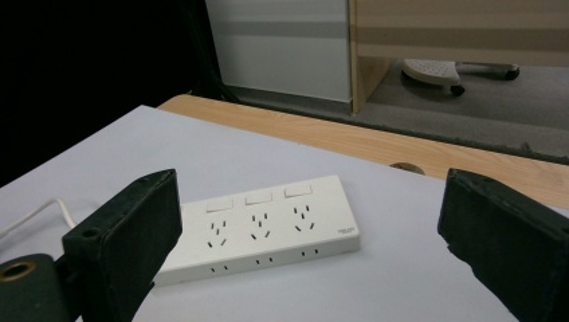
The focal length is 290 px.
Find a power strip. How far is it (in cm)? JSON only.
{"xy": [259, 232], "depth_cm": 28.6}
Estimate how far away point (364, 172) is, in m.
0.361
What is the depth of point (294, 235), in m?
0.277
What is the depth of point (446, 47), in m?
1.175
